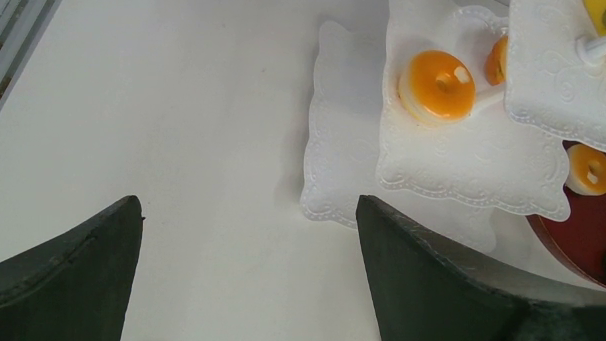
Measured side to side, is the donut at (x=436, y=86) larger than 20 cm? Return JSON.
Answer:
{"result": false}
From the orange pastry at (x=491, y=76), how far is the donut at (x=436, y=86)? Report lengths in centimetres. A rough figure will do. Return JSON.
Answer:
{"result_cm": 7}
